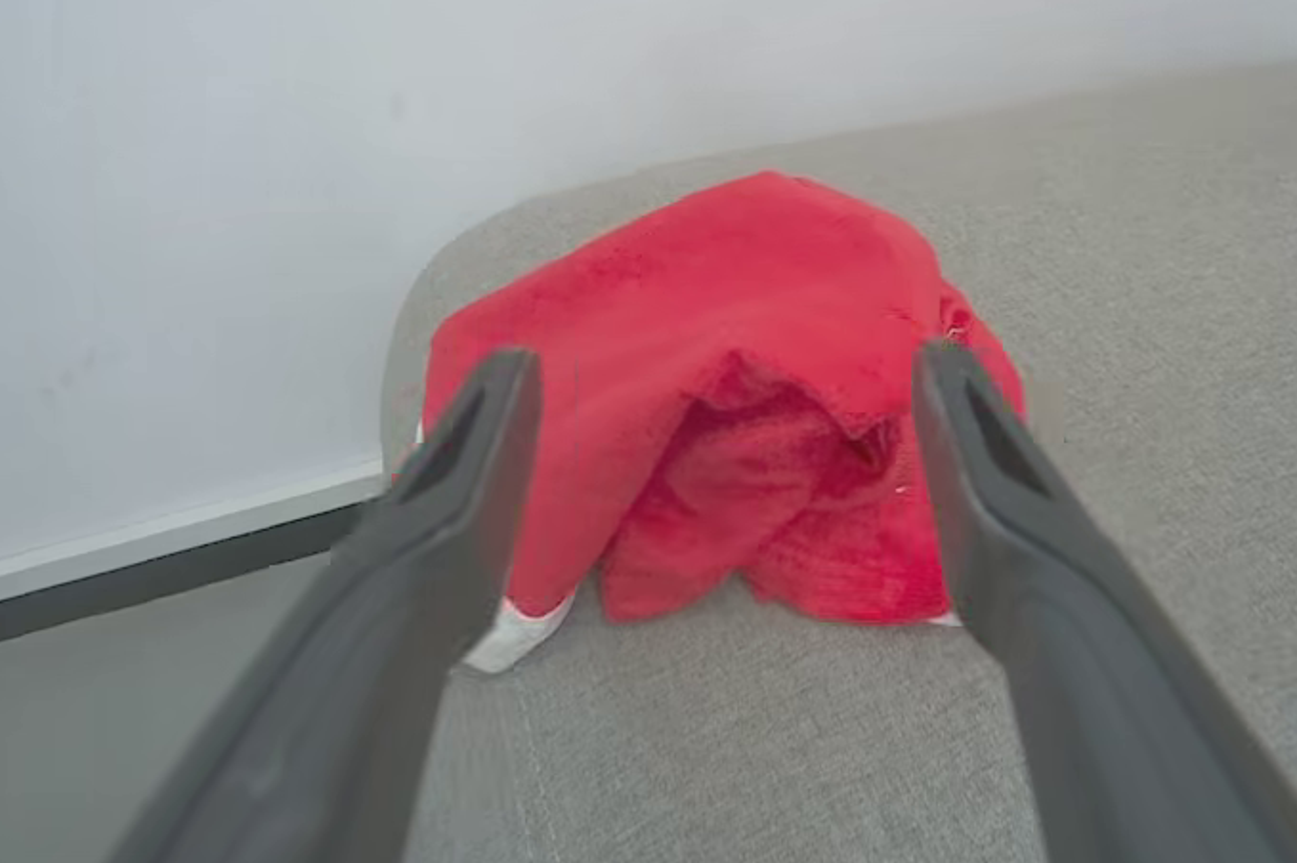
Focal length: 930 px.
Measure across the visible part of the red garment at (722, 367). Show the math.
Physical size ≈ 12.3 cm
Opposite edges: (721, 580), (724, 187)
Size in pixels = √((724 - 721)² + (580 - 187)²) = 393 px
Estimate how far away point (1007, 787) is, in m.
0.242
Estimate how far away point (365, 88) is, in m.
0.553
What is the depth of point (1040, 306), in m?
0.393
